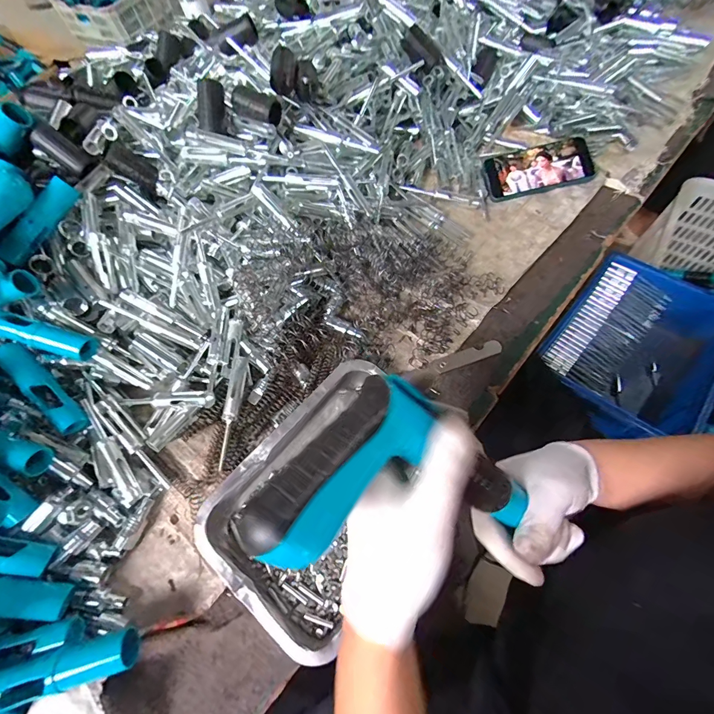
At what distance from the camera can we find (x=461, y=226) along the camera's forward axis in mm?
542

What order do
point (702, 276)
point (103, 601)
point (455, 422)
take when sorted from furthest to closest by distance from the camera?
point (702, 276), point (103, 601), point (455, 422)

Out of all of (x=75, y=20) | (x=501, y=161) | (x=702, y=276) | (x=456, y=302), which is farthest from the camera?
(x=75, y=20)

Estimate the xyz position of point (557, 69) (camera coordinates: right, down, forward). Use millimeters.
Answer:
(344, -493, 599)

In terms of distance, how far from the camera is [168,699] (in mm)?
319

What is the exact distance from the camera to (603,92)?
0.588 meters

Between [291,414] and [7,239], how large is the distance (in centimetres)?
40.3

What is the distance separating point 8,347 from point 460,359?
0.523 meters

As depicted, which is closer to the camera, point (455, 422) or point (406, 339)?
point (455, 422)

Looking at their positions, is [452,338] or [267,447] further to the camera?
[452,338]

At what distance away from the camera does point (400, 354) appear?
17.92 inches

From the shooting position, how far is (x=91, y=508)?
1.241 ft

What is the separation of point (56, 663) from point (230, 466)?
7.98 inches

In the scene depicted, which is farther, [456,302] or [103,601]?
[456,302]

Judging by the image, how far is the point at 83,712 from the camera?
294 millimetres

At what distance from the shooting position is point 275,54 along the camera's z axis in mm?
502

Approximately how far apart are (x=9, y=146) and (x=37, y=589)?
0.521 meters

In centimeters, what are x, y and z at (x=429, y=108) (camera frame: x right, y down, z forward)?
(11.9, -40.8, 57.4)

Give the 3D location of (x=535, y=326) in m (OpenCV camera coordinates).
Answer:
(0.233, -0.040, 0.457)

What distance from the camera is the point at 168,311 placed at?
1.535 ft

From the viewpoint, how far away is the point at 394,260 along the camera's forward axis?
49.1 centimetres

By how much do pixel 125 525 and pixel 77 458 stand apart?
0.320 ft

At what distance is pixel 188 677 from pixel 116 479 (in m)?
0.205
